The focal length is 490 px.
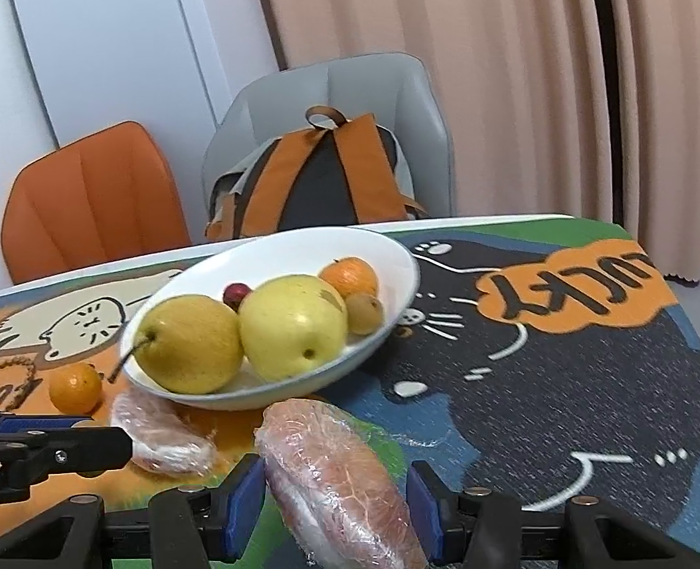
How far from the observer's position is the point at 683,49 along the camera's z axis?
1.14 meters

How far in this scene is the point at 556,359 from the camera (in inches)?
10.73

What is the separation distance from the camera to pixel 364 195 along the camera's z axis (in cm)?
72.6

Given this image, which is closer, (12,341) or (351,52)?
(12,341)

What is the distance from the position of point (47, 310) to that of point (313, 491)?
542 mm

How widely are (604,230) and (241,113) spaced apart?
0.72 meters

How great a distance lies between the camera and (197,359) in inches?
10.13

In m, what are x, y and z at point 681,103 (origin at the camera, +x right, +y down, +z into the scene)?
(1.024, -0.601, 1.221)

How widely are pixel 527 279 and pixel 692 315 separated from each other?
4.698ft

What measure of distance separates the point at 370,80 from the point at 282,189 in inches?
10.30

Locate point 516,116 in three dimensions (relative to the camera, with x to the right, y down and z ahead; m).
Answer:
(0.508, -0.528, 1.411)

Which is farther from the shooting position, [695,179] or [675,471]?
[695,179]

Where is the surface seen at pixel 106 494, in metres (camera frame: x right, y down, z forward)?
(-0.143, 0.119, 0.245)

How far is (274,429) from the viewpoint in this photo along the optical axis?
0.473 ft

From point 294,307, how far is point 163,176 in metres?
0.92

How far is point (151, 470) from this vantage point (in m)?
0.24

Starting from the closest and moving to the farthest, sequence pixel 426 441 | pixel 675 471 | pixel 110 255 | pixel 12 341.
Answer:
pixel 675 471
pixel 426 441
pixel 12 341
pixel 110 255

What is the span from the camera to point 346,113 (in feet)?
2.84

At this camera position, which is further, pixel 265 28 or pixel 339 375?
pixel 265 28

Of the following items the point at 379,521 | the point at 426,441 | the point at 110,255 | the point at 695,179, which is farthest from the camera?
the point at 695,179

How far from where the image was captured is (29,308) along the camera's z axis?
0.55 m

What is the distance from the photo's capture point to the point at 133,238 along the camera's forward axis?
44.18 inches

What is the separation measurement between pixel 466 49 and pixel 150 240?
1037 millimetres
